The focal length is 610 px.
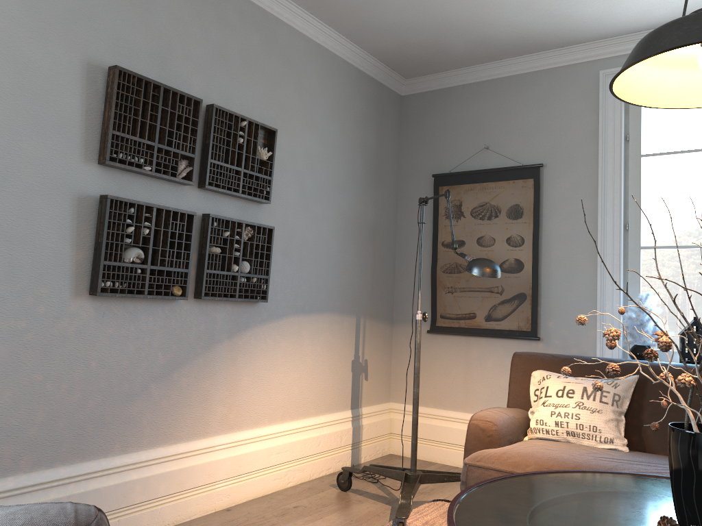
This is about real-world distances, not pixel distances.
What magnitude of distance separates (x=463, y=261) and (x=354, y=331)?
89 centimetres

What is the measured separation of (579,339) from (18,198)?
3.10 meters

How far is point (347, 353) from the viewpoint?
13.1ft

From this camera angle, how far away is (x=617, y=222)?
3655 millimetres

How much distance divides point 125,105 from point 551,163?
2.63 metres

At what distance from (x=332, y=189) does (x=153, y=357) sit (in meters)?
1.63

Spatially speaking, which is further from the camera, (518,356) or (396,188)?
(396,188)

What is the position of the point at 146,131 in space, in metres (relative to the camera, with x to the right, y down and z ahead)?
(-0.89, -0.55, 2.64)

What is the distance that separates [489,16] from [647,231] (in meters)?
1.57

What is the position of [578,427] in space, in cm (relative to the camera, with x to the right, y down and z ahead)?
(107, 79, 286)

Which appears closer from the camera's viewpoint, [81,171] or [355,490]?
[81,171]

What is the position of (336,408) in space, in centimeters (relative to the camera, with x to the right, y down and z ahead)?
(-9, 96, 389)

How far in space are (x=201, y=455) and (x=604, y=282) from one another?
2493 millimetres

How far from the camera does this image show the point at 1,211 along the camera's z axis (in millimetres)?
2202

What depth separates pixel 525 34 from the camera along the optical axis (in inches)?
146

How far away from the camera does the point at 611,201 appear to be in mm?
3682

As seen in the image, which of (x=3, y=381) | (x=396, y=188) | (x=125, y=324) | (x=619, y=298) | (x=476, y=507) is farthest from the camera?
(x=396, y=188)

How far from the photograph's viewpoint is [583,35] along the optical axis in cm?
369

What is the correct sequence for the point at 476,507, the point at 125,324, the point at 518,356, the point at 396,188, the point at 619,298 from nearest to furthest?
1. the point at 476,507
2. the point at 125,324
3. the point at 518,356
4. the point at 619,298
5. the point at 396,188

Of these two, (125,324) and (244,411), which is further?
(244,411)

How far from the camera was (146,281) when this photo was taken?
2640 millimetres

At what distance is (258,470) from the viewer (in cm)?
324

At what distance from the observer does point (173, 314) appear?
9.29ft
